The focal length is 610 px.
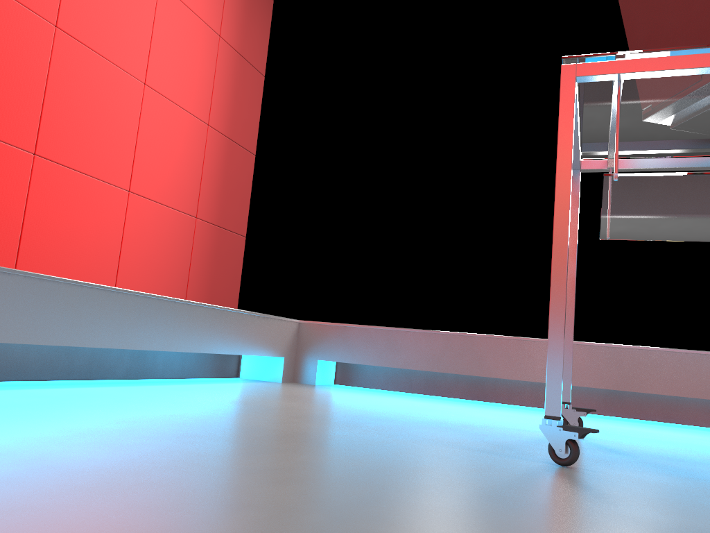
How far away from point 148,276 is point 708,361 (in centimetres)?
228

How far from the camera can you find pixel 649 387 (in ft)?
6.68

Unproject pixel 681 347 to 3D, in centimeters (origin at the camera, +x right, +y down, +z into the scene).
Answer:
(145, 36, 273)

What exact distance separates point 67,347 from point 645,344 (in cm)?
238

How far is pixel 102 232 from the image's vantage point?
8.44 ft

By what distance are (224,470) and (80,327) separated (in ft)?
2.94

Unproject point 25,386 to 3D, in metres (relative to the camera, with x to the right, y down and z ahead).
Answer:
(-0.76, 0.28, 1.42)

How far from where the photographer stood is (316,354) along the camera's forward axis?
2.48 m

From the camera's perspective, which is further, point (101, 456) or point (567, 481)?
point (567, 481)

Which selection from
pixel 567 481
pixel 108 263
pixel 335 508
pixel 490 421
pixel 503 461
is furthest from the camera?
pixel 108 263

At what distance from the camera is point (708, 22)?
1.12m

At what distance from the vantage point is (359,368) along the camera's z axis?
2613mm

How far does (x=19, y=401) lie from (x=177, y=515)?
2.59 ft

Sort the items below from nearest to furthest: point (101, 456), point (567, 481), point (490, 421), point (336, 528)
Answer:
1. point (336, 528)
2. point (101, 456)
3. point (567, 481)
4. point (490, 421)

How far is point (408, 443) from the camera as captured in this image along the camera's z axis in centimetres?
107

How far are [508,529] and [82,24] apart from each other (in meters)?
2.53

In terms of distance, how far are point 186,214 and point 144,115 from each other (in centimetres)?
53

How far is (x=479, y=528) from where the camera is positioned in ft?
1.85

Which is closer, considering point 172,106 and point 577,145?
point 577,145

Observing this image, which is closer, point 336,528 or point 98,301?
point 336,528

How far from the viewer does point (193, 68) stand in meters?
3.10

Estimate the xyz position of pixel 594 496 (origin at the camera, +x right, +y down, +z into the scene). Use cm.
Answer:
(30, 28, 76)

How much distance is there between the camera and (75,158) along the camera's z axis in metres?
2.43
